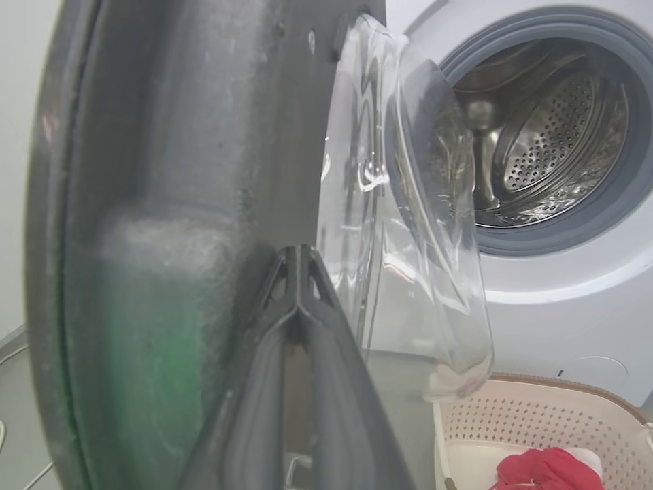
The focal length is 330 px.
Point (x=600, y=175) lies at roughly 507 mm from the camera.
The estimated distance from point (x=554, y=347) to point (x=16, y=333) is 1165 mm.
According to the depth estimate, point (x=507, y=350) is 639 mm from the camera.
